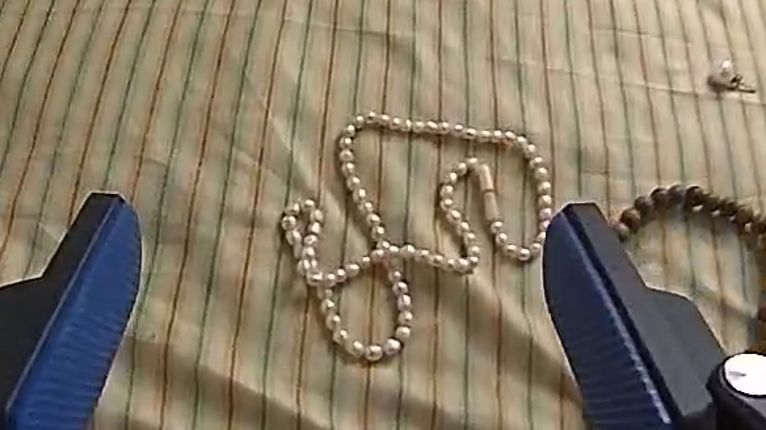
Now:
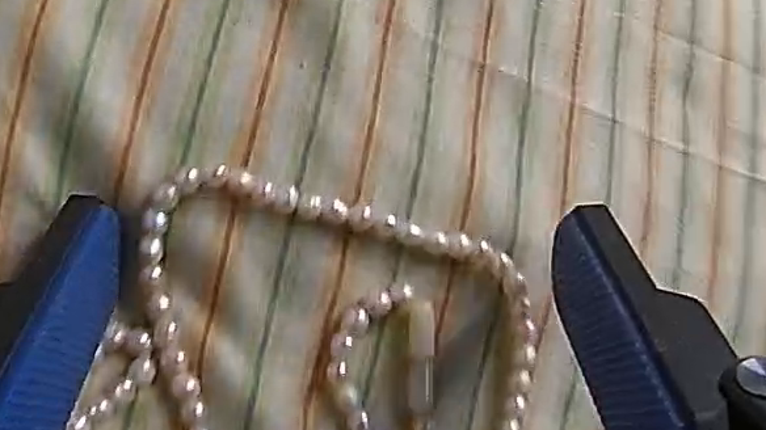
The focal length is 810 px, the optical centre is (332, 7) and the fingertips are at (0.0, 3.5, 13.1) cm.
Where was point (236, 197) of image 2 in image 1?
[381, 126]
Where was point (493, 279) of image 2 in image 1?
[519, 150]
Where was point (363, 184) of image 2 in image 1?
[442, 115]
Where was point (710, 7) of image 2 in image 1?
[624, 10]
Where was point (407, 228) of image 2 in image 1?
[467, 131]
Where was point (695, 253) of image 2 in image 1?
[640, 132]
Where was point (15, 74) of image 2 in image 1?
[265, 92]
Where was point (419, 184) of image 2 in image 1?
[470, 113]
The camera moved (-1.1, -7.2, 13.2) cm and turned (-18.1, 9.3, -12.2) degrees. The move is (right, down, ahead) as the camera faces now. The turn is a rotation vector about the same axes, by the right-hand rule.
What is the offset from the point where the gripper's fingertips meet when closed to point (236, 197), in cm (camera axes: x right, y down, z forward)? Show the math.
Same point in image 1: (381, 126)
Lens distortion: small
With the camera's turn undone = (381, 126) rotated by (18.1, -9.3, 12.2) degrees = (250, -137)
Parallax in y = -137 - 197 = -334 px
Pixels from centre = -137 - 7 = -144 px
Depth = (focal length * move down - pixels from centre * move ahead) / parallax = (810 * (-7.2) - (-144) * 13.2) / (-334) = (-5832 - (-1900.8)) / (-334) = -3931.2 / (-334) = 11.8 cm
Right of the camera = (x - centre x) * depth / focal length = (236 - 332) * 11.8 / 810 = -1.4 cm
Down from the camera = (y - centre y) * depth / focal length = (197 - 7) * 11.8 / 810 = 2.8 cm
Offset = (right, down, depth) - fingertips = (-1.4, 2.8, 11.8) - (0.0, 3.5, 13.1) = (-1.4, -0.7, -1.3) cm
Between the fingers? yes
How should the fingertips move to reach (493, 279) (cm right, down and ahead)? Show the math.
Same point in image 1: (519, 150)
Lens distortion: large, but it mostly cancels out here
With the camera's turn undone = (519, 150) rotated by (18.1, -9.3, 12.2) degrees = (377, -86)
Parallax in y = -86 - 279 = -365 px
Pixels from centre = -86 - 7 = -93 px
Depth = (focal length * move down - pixels from centre * move ahead) / parallax = (810 * (-7.2) - (-93) * 13.2) / (-365) = (-5832 - (-1227.6)) / (-365) = -4604.4 / (-365) = 12.6 cm
Right of the camera ≈ 2.7 cm
Down from the camera ≈ 4.5 cm
Offset = (right, down, depth) - fingertips = (2.7, 4.5, 12.6) - (0.0, 3.5, 13.1) = (2.7, 1.0, -0.5) cm
Between the fingers? maybe
